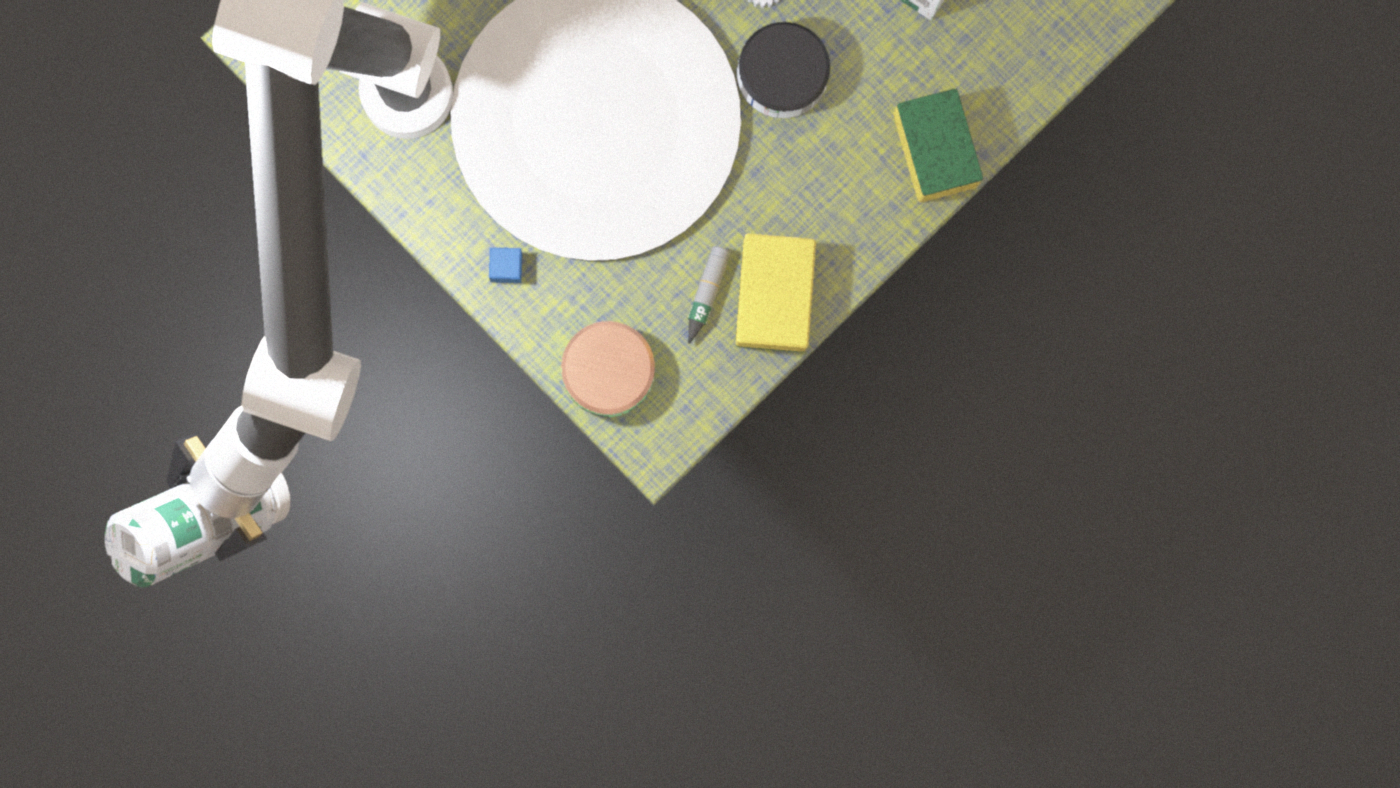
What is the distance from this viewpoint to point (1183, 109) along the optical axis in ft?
9.353

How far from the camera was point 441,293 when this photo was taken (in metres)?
2.801

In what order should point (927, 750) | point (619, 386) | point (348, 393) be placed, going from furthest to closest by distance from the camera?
point (927, 750)
point (619, 386)
point (348, 393)

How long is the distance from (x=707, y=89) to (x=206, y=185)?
33.81 inches

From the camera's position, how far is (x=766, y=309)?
214.1cm

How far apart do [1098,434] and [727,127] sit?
82.0 cm

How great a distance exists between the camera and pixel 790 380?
9.190 ft

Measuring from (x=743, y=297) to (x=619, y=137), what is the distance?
195 mm

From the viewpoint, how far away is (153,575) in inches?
72.33

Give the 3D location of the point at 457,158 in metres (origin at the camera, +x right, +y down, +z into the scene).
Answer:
(-0.224, -0.217, 2.173)

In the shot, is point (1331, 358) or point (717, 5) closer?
point (717, 5)

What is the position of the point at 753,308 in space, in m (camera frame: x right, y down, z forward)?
(0.049, -0.078, 2.140)

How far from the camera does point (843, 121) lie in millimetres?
2201

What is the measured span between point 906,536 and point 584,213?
77.7 centimetres

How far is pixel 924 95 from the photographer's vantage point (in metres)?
2.206

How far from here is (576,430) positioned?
2.787 metres

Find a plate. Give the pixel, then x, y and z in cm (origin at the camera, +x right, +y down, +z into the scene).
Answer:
(595,123), at (-9.7, -25.2, 219.1)

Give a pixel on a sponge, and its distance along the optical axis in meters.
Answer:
[937, 145], 2.163 meters

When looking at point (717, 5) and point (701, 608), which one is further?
point (701, 608)
